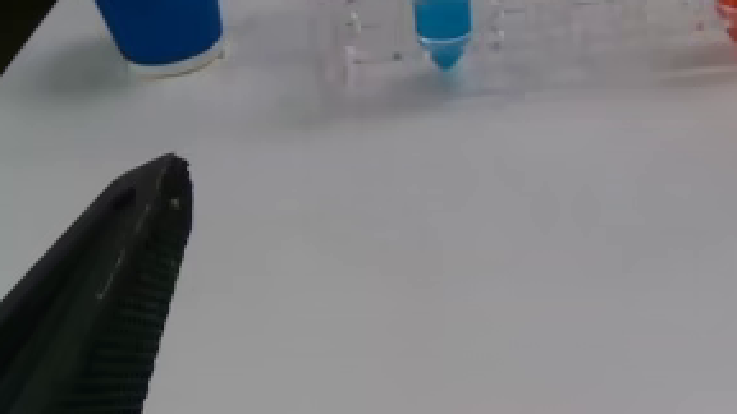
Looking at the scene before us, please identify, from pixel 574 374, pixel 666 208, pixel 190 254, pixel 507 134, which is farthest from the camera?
pixel 507 134

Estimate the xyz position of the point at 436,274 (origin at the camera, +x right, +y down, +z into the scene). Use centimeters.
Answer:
(2.7, 2.7, 32.2)

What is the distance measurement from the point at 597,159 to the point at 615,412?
135 mm

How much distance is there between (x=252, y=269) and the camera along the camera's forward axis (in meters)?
0.341

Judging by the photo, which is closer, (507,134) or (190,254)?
(190,254)

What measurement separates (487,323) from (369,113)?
0.506 ft

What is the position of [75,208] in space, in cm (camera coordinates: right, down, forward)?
(-13.3, 0.1, 38.9)

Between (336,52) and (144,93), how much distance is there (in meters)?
0.120

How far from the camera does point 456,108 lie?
1.338 feet

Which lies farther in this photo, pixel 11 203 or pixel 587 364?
pixel 11 203

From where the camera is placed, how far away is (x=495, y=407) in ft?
0.886

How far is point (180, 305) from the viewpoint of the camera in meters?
0.331

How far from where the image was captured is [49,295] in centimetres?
9.1

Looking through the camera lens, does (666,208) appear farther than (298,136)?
No

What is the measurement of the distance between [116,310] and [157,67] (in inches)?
15.68

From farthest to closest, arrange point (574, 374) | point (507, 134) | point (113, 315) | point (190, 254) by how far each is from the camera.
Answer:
point (507, 134) → point (190, 254) → point (574, 374) → point (113, 315)

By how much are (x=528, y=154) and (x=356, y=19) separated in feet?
0.370

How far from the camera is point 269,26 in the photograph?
1.657ft

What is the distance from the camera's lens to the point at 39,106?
0.471m

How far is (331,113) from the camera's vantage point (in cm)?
42.2

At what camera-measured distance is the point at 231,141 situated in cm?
41.4

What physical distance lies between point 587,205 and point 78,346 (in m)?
0.283

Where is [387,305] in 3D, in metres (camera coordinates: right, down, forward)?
(0.008, 0.037, 0.313)
